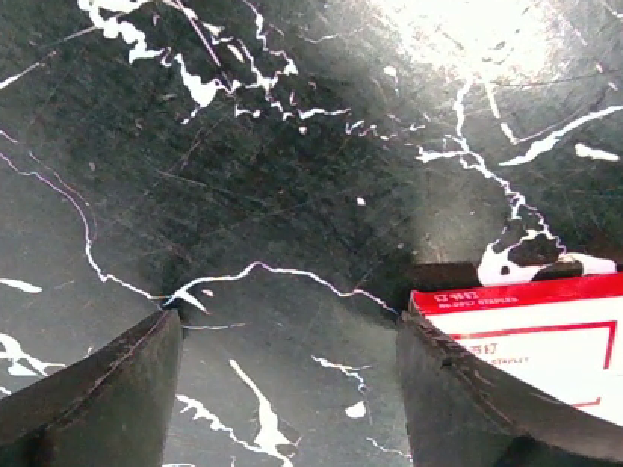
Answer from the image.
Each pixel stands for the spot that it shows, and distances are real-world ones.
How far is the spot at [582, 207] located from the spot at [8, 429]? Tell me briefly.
~12.9 cm
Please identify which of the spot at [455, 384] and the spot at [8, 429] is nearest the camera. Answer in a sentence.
The spot at [8, 429] is nearer the lens.
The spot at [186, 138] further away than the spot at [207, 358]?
No
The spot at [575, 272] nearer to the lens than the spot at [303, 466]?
Yes
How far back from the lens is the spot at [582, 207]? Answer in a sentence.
It's 14.3 cm away.
